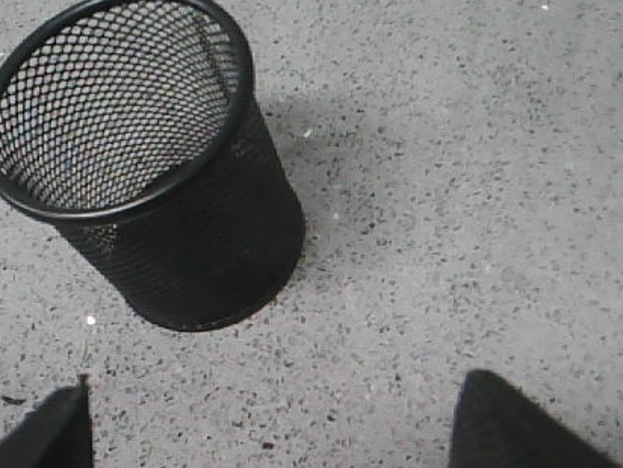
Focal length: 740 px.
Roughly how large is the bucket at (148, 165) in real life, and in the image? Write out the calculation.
True span ≈ 12.3 cm
Edges: (32, 35), (297, 261)
Span in the image = √((297 − 32)² + (261 − 35)²) = 348 px
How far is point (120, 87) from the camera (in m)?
0.275
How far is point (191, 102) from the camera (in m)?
0.287
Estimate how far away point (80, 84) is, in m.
0.263
